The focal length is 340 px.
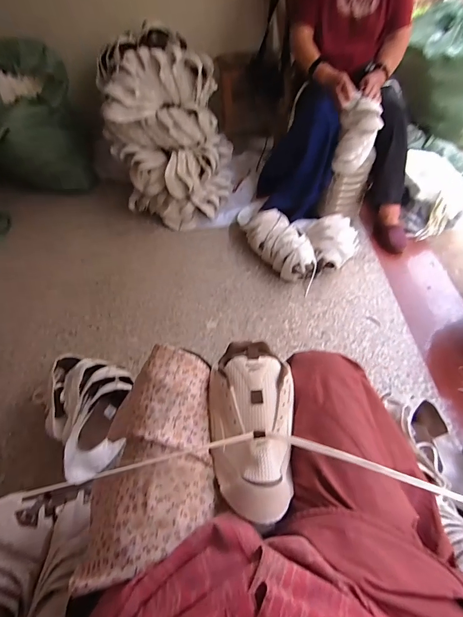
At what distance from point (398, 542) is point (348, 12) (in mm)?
1572

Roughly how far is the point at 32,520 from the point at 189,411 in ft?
1.401

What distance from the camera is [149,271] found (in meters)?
1.285

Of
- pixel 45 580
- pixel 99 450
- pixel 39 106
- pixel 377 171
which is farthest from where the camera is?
pixel 39 106

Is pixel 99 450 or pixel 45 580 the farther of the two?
pixel 99 450

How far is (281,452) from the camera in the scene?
1.436ft

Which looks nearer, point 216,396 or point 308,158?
point 216,396

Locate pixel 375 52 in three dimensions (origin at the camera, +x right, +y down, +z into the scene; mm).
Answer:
(541, -962, 1275)

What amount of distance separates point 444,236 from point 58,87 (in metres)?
1.727

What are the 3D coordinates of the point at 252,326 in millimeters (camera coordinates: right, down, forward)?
(68, 60, 1101)

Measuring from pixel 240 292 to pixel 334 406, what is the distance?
2.541ft

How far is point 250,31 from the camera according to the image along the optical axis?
1.806 meters

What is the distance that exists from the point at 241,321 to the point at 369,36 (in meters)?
1.153

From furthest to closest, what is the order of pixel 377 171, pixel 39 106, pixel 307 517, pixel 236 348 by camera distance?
1. pixel 39 106
2. pixel 377 171
3. pixel 236 348
4. pixel 307 517

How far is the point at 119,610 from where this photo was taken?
33.0 centimetres

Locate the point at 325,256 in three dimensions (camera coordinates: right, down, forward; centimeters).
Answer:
(32.0, -17.6, 115.8)

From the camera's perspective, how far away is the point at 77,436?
79.7cm

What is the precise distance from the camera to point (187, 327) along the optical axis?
1.101 meters

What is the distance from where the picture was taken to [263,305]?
3.788ft

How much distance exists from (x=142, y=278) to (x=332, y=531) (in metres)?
1.054

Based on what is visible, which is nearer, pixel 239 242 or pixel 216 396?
pixel 216 396

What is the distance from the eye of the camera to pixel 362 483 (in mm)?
405

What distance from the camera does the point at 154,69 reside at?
1166 mm
